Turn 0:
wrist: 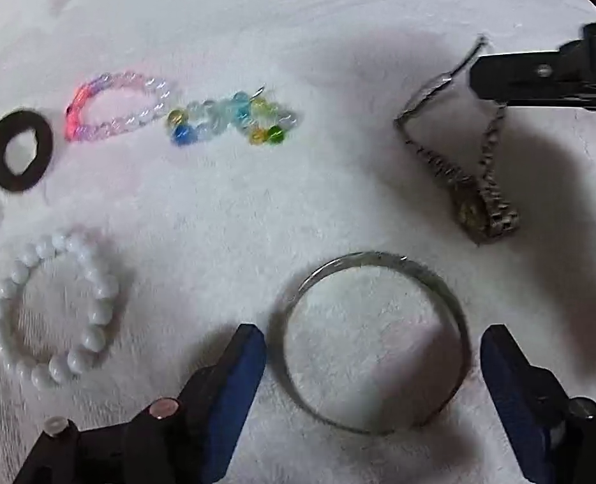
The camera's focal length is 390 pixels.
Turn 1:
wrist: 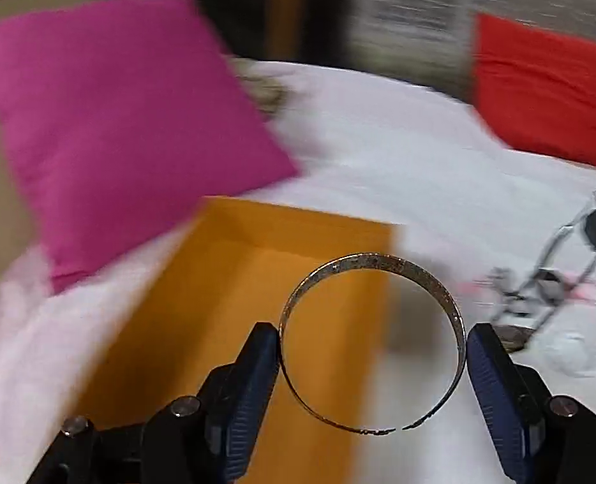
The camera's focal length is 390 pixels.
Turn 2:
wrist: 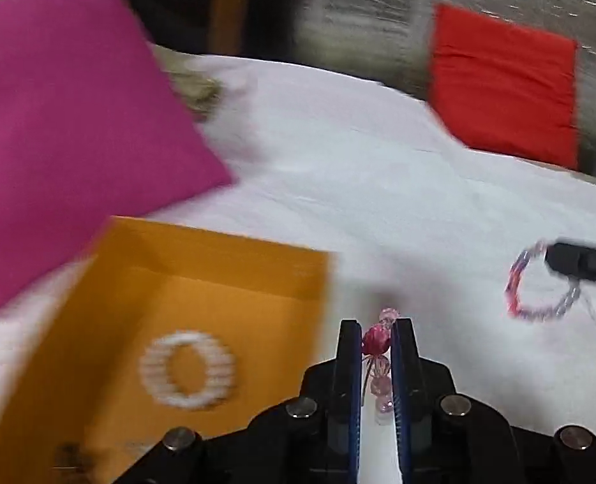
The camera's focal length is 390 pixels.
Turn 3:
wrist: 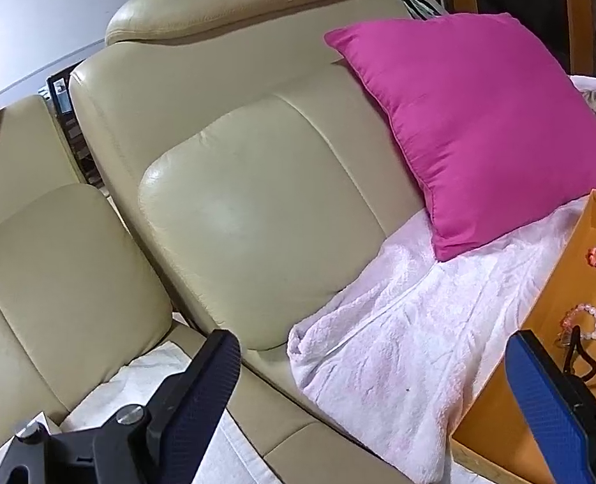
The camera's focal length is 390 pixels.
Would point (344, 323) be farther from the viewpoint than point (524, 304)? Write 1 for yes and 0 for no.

1

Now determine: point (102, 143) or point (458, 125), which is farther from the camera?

point (102, 143)

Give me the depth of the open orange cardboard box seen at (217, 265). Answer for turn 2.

0.343 m

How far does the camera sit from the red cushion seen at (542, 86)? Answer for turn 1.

0.788 m

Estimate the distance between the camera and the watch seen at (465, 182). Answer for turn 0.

0.162 m

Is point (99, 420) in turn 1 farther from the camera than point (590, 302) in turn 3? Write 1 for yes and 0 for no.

0

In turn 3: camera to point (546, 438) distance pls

0.076 m

